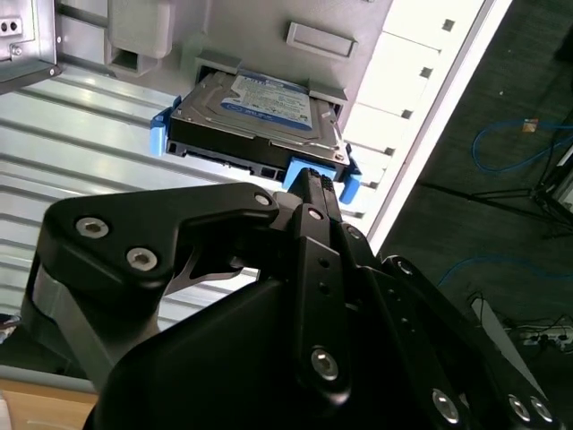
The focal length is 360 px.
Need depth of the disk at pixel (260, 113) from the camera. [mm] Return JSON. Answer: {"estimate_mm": 222}
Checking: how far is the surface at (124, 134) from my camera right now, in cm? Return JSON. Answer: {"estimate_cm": 35}
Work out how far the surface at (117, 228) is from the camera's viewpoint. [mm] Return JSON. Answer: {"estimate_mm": 78}
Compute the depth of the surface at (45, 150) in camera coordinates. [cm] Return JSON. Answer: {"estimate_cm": 36}
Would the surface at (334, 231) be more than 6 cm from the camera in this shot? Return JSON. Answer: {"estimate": true}
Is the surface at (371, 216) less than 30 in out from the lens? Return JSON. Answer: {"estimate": true}
